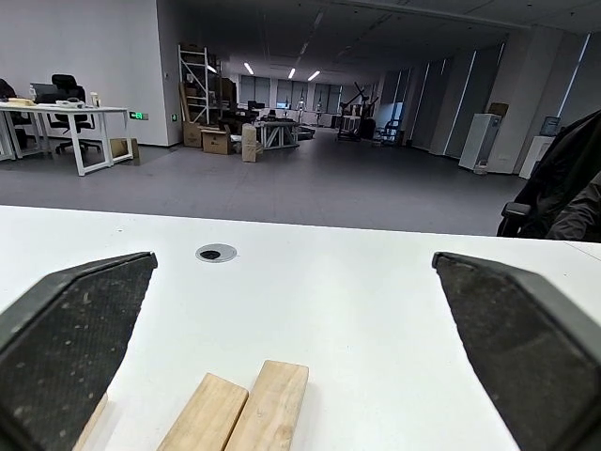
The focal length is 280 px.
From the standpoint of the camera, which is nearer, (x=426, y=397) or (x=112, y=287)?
(x=112, y=287)

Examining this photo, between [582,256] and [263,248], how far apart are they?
59.1cm

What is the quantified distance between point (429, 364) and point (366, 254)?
8.42 inches

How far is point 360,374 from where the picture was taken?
0.822ft

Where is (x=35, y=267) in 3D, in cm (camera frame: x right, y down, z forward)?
(-32.1, 2.8, 35.0)

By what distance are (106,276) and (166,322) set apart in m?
0.238

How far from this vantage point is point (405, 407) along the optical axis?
0.226 meters

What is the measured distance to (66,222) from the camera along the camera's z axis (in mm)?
469

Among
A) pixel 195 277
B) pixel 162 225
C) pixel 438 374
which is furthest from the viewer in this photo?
pixel 162 225

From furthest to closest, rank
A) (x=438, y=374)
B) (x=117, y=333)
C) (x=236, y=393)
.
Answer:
1. (x=438, y=374)
2. (x=236, y=393)
3. (x=117, y=333)

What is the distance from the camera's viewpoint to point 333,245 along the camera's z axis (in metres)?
0.477

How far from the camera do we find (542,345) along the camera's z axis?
0.054 metres

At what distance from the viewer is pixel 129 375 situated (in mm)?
229

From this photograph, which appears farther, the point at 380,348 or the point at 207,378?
the point at 380,348

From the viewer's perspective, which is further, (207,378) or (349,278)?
(349,278)

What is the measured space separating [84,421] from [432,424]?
23.6 cm

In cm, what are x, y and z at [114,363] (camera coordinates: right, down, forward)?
(-4.7, 3.0, 7.3)

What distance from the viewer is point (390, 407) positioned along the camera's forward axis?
0.739ft

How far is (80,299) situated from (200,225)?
461mm

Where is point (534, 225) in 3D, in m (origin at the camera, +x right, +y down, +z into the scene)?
(1.015, -0.078, 1.218)

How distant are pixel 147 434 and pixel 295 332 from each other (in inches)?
5.66

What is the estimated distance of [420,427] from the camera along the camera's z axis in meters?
0.212

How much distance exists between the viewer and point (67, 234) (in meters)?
0.433
